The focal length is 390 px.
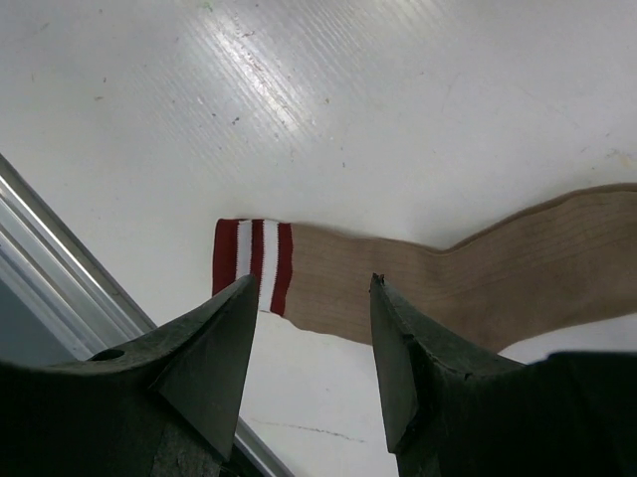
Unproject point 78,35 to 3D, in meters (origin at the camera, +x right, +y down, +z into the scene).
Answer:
(-0.171, -0.139, 0.267)

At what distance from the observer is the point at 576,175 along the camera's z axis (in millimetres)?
214

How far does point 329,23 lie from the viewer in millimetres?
223

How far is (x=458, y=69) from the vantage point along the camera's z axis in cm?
21.3

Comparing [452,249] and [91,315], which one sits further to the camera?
[91,315]

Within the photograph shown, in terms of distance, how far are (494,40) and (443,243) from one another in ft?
0.384

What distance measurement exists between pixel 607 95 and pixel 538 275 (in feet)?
0.337

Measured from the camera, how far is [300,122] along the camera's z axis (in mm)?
246

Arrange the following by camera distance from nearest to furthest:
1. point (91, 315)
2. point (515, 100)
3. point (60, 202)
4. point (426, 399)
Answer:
point (426, 399), point (515, 100), point (60, 202), point (91, 315)

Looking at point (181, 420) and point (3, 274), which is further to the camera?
point (3, 274)

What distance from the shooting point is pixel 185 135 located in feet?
0.885

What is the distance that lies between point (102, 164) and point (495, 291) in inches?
11.64

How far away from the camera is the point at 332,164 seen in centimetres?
24.9

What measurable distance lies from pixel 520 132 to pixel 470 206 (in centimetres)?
4.9

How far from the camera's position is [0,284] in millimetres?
367

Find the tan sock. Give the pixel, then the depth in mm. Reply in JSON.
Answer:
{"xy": [439, 283], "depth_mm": 248}

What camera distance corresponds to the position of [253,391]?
33.0 cm

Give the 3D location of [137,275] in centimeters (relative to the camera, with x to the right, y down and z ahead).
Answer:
(-15.7, 3.3, 32.3)
